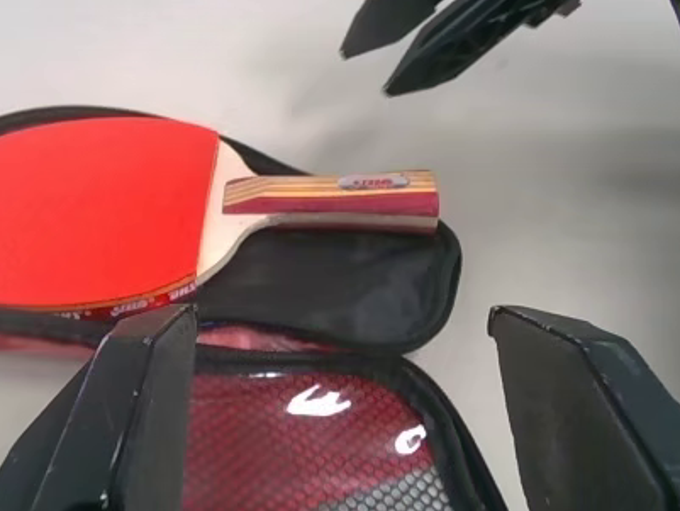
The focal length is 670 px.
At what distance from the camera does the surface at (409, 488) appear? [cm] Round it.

22 cm.

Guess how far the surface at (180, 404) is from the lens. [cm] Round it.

8 cm.

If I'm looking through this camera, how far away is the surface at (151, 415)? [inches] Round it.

3 in.

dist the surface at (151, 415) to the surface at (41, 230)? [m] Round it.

0.25 m.

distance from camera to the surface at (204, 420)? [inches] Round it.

9 in.

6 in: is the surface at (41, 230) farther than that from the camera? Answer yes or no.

Yes.

